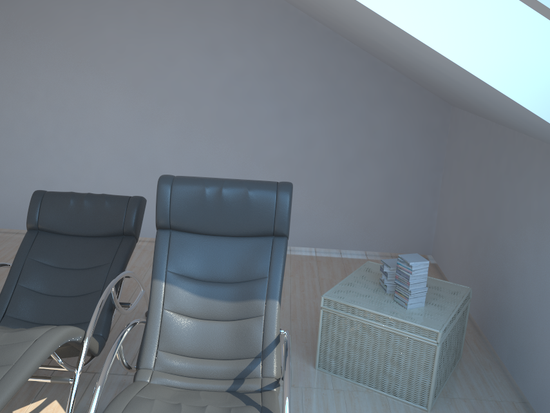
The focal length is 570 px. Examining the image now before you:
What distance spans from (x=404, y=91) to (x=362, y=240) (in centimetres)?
147

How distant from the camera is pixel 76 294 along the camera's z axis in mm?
3397

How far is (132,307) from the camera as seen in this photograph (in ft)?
11.8

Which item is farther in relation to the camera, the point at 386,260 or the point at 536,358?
the point at 386,260

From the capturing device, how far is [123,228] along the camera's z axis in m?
3.67

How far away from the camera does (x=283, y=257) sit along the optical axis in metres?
3.02

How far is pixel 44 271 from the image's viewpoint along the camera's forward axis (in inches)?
137

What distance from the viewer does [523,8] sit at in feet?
7.48

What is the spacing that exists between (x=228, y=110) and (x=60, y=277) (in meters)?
2.43

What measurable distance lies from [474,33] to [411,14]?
0.88 ft

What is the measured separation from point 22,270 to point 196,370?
1.37 meters

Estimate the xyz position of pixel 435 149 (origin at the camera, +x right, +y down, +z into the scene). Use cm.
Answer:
(150, -54, 535)

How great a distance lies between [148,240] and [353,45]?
107 inches

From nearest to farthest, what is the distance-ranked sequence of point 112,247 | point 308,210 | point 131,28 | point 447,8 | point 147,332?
point 447,8 < point 147,332 < point 112,247 < point 131,28 < point 308,210

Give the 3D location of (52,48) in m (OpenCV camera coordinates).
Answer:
(-2.04, -1.45, 5.17)

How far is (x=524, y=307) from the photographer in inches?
138

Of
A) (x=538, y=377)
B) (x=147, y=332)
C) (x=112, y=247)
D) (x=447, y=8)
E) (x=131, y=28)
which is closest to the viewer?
(x=447, y=8)

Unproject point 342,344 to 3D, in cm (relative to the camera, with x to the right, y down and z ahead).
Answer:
(41, 84, 353)

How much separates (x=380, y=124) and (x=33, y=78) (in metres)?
3.26

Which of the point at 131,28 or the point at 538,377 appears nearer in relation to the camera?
the point at 538,377

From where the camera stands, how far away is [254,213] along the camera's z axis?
306 centimetres

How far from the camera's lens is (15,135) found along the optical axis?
17.8 feet

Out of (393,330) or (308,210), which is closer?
(393,330)
